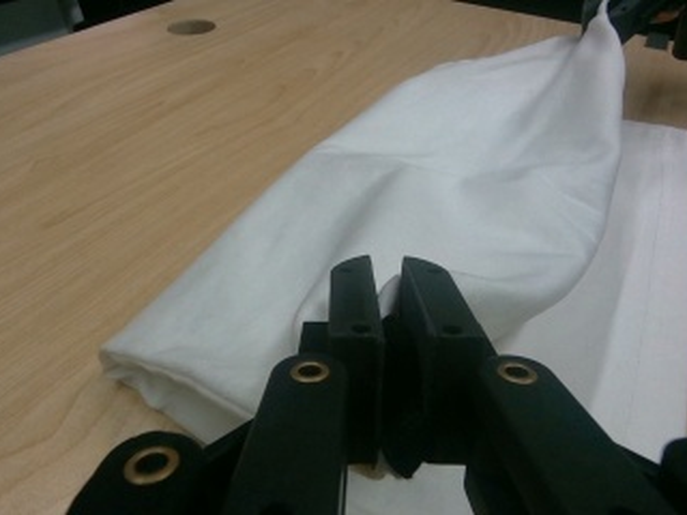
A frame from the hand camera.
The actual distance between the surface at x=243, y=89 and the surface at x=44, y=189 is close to 17.1cm.
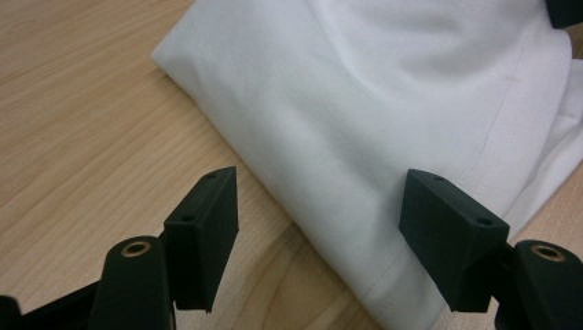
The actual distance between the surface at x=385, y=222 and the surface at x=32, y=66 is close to 23.8cm.
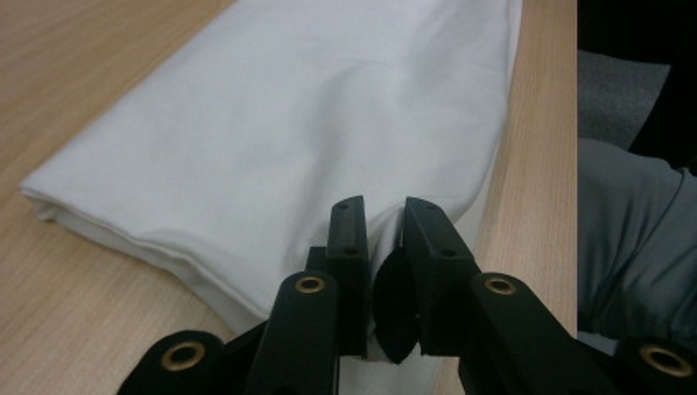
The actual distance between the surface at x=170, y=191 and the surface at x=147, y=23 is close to 16.3cm.
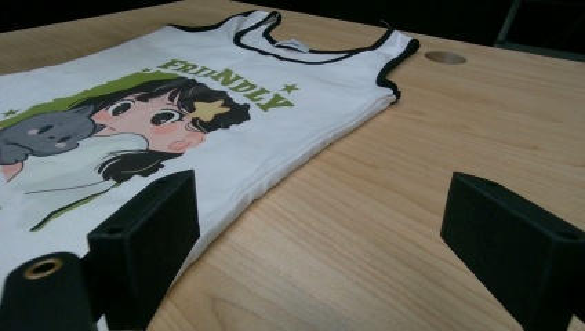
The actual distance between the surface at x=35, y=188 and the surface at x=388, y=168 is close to 22.2cm.
